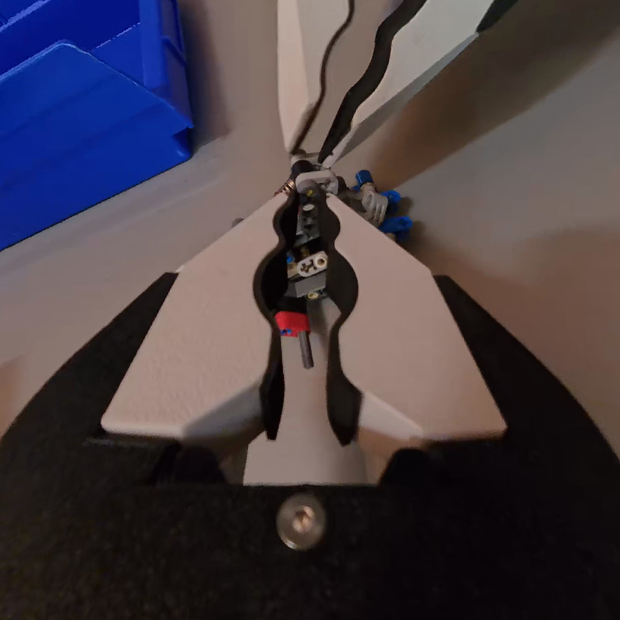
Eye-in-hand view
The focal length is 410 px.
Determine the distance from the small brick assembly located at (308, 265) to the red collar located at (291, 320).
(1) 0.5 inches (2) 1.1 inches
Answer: (2) 1.1 inches
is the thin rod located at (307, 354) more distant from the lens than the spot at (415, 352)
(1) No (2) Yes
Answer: (2) Yes
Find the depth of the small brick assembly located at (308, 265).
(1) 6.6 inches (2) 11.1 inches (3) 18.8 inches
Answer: (1) 6.6 inches
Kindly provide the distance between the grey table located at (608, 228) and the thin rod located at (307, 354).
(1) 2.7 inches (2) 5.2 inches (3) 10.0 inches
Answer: (2) 5.2 inches
